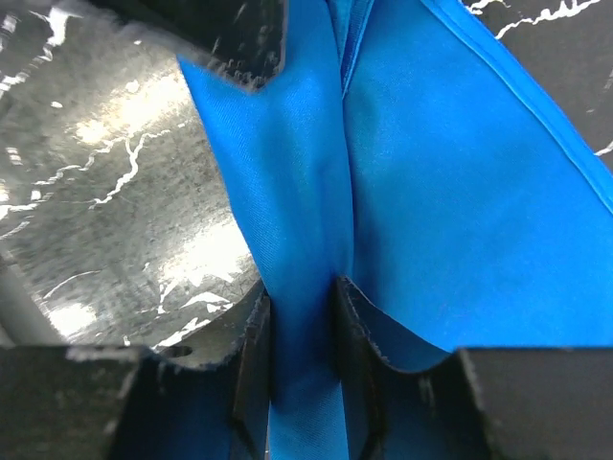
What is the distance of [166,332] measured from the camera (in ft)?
0.53

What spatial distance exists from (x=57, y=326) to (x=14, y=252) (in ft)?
0.12

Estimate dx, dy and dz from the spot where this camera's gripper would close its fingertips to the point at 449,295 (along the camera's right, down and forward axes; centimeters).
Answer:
(5.8, 0.6, 0.3)

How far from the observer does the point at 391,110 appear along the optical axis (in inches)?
5.31

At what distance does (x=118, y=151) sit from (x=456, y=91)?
0.419 ft

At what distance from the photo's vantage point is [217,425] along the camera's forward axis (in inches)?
2.28

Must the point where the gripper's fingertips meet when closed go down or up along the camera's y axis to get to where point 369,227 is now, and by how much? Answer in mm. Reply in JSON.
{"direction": "up", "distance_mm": 22}

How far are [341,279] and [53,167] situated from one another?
0.390 ft

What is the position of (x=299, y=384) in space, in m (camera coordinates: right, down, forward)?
(-0.004, 0.051, 0.126)

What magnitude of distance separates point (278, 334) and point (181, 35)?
8.8 centimetres

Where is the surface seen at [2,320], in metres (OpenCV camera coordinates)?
(-0.133, 0.037, 0.160)

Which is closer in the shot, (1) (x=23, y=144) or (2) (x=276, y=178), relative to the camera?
(2) (x=276, y=178)

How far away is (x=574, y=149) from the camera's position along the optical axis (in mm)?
139

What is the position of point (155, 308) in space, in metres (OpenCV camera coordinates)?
(-0.065, 0.031, 0.157)

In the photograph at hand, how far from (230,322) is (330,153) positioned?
64 millimetres

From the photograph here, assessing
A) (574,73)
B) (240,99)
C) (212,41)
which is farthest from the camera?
(574,73)

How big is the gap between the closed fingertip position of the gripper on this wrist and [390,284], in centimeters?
3.4

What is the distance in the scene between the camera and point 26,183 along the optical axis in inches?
5.72

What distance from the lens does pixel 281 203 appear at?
0.12m

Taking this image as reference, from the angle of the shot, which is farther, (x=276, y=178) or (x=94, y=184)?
(x=94, y=184)

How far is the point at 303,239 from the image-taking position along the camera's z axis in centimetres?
12.1

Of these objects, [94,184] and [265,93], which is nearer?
[265,93]

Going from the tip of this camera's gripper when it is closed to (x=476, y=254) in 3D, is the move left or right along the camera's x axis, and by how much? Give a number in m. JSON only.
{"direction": "right", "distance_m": 0.068}

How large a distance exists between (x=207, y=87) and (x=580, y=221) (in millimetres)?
148

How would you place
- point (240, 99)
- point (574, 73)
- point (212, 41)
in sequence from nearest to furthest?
1. point (212, 41)
2. point (240, 99)
3. point (574, 73)

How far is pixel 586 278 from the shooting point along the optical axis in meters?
0.15

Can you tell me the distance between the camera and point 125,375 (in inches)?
1.36
